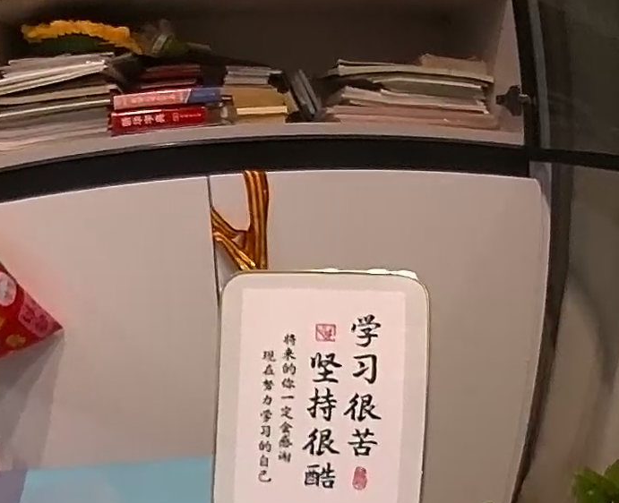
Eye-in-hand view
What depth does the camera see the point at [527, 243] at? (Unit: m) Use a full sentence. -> Seen from the camera, the point at [527, 243] lies at a depth of 0.860 m.
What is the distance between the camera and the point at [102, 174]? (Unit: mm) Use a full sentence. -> The point at [102, 174] appears at a camera distance of 733 mm.
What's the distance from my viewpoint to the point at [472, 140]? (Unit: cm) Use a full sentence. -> The range from the camera to the point at [472, 140] is 83.7 cm.
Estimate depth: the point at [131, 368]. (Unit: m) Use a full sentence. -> In this image, the depth of the point at [131, 368] is roughly 0.760 m.
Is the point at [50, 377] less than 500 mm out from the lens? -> no
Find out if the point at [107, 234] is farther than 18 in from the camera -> yes
